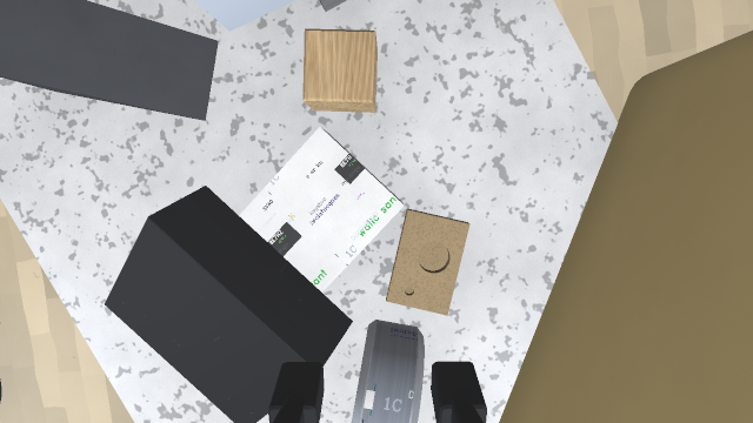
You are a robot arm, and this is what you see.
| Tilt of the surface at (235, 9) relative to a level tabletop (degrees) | 90 |
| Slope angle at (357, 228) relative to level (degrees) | 0 |
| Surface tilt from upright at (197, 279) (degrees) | 61 |
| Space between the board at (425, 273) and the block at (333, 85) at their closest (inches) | 3 |
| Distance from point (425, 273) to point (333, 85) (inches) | 5 |
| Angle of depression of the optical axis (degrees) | 85 |
